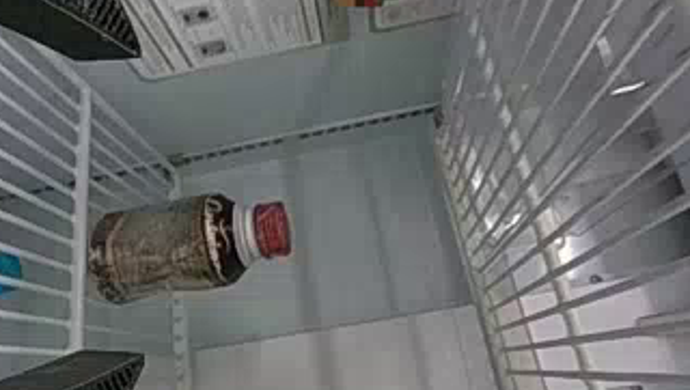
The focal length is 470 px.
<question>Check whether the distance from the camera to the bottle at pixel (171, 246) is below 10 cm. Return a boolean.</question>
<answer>false</answer>
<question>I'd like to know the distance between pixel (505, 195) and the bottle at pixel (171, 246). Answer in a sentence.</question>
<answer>That's roughly 22.6 cm.</answer>
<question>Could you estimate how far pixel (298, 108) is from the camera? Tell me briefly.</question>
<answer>42.7 cm, roughly.</answer>
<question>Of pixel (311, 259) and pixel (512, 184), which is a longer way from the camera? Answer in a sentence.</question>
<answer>Pixel (311, 259) is further away.</answer>
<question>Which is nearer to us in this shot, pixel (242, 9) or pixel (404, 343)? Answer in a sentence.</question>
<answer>I'd say pixel (242, 9).</answer>
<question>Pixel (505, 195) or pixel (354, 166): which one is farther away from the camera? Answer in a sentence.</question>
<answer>The farther one is pixel (354, 166).</answer>
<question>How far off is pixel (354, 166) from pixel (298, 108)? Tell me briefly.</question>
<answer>Just about 9.2 cm.</answer>
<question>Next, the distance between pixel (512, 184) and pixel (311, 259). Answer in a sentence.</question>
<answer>It's about 20.7 cm.</answer>
